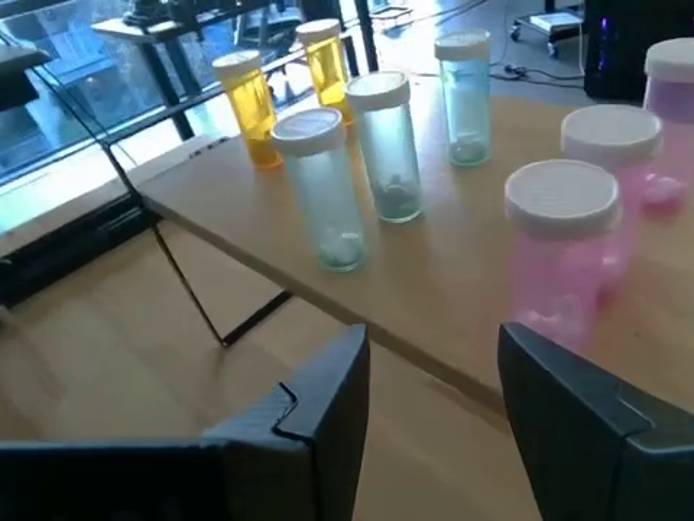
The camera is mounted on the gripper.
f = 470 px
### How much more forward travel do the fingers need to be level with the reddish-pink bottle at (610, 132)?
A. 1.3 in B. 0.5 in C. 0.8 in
A.

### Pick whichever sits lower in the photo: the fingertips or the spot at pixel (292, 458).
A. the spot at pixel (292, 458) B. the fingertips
A.

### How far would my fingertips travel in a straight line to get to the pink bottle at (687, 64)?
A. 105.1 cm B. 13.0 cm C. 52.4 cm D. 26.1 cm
B.

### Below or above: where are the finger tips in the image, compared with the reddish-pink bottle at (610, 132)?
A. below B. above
A.

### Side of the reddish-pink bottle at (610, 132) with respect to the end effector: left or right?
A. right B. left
A.

